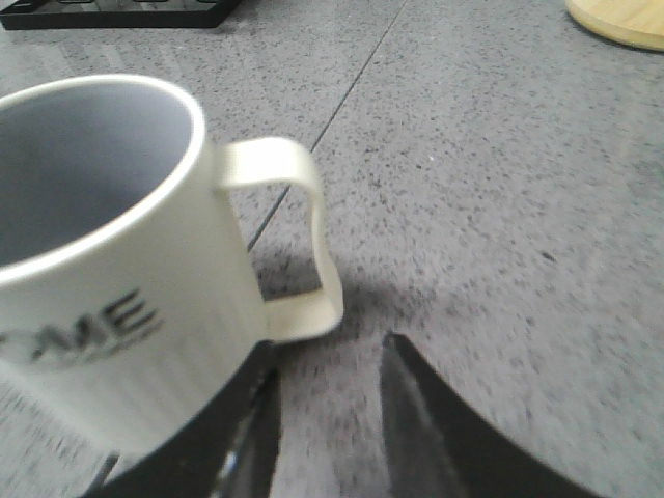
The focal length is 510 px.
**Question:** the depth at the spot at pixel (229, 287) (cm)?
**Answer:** around 13.7 centimetres

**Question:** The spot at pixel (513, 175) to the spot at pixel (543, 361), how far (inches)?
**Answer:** around 3.8 inches

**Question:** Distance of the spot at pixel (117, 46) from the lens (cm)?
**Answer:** around 41.0 centimetres

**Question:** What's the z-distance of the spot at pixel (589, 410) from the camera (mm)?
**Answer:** around 158 millimetres

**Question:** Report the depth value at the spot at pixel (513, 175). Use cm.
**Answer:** around 23.8 centimetres

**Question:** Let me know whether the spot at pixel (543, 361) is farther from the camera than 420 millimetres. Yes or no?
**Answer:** no

